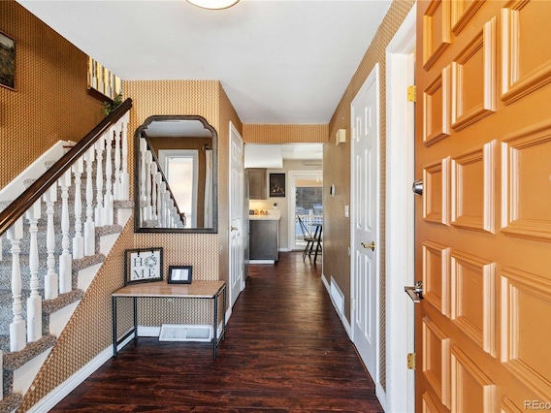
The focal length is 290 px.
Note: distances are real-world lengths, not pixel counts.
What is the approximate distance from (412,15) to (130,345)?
10.4 ft

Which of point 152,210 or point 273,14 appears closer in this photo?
point 273,14

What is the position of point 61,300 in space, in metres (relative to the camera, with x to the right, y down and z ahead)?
(-1.36, 0.60, 1.85)

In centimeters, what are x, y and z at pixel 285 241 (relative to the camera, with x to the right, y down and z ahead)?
(27, 96, 783)

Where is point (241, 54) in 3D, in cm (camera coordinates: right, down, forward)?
(-26, -116, 222)

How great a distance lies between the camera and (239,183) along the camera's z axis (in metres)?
3.90

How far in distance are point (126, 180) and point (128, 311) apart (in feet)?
4.00

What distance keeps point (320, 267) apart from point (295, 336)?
314 cm

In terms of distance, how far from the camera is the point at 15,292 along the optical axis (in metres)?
1.59

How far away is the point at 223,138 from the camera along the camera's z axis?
117 inches

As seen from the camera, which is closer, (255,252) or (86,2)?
(86,2)

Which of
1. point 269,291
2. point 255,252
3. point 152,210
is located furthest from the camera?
point 255,252

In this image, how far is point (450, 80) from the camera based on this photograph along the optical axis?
83 centimetres

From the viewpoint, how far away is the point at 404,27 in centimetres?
147

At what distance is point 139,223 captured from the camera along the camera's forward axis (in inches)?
108

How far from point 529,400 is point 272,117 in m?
3.75

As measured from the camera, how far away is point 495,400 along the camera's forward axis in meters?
0.64

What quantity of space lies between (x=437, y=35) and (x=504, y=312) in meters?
0.82

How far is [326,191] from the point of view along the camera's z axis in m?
4.40

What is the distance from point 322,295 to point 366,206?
2.14 metres

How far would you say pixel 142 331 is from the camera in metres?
2.79

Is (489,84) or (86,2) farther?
(86,2)

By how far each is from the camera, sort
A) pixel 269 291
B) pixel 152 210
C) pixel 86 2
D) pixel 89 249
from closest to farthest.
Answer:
1. pixel 86 2
2. pixel 89 249
3. pixel 152 210
4. pixel 269 291
